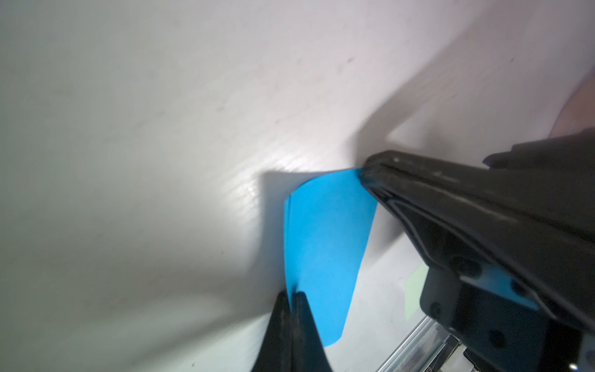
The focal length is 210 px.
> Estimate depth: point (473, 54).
Maybe 9.0 centimeters.
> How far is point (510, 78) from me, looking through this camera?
Maybe 12.1 centimeters.
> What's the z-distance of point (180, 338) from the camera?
It's about 7.5 centimeters away.
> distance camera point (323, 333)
13.2 centimeters from the camera.
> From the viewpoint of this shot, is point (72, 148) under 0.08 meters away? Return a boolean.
true
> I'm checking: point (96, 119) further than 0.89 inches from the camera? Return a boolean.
true
